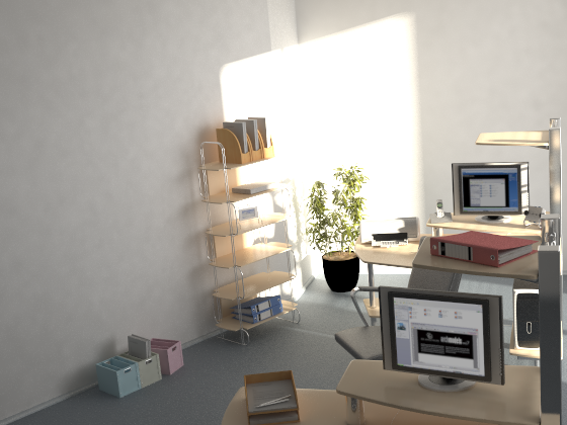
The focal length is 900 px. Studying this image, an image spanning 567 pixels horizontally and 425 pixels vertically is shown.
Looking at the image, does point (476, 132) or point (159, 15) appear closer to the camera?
point (159, 15)

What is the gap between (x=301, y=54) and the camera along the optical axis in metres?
8.07

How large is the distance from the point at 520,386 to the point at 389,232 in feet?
9.65

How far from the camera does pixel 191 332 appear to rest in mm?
6967

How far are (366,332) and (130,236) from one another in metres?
2.00

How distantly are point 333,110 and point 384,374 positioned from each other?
177 inches

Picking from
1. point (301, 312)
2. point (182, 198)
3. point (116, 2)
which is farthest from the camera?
point (301, 312)

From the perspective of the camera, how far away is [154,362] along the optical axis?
20.6 ft

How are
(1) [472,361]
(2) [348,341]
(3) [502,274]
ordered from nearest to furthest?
(3) [502,274] < (1) [472,361] < (2) [348,341]

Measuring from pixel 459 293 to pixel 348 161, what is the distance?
4.64 m

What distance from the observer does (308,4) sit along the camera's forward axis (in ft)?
26.1

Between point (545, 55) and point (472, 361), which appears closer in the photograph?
point (472, 361)

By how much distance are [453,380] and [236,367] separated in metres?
2.88

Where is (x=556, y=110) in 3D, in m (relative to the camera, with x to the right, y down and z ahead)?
(2.27, -0.85, 7.58)

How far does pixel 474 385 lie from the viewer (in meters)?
3.75

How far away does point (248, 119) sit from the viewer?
6807mm

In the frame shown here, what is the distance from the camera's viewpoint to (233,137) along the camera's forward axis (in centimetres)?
667

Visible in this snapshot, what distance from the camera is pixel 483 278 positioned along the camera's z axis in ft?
26.0

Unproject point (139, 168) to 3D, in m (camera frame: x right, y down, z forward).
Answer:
(-1.04, -0.32, 6.45)

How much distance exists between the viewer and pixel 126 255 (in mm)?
6436

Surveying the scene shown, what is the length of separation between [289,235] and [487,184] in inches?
79.2

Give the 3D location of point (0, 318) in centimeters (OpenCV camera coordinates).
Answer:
(-183, 69, 575)

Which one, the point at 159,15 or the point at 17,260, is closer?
the point at 17,260
